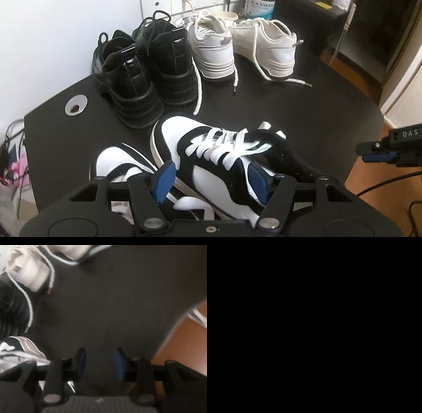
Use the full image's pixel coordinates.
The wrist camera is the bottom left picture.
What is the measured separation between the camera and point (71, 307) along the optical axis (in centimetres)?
31.9

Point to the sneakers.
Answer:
(15,354)

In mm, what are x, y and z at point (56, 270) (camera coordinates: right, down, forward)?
(-125, -153, 387)

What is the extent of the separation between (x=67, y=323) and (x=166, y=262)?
0.216 metres

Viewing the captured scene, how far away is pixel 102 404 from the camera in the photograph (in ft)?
0.178

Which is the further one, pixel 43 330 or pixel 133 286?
pixel 43 330

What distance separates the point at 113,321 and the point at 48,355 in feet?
0.528

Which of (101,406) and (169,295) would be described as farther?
(169,295)

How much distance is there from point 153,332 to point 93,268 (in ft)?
0.619

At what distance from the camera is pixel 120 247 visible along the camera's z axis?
0.290 m

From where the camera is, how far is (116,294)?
26.6 cm

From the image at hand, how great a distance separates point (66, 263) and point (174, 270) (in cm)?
26.5

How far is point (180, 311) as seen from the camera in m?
0.202

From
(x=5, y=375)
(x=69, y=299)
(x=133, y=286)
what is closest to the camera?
(x=5, y=375)

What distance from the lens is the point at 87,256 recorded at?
1.097ft

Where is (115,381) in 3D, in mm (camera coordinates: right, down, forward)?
(18, 77, 227)

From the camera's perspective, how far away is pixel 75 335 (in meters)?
0.291

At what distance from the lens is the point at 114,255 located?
293 millimetres
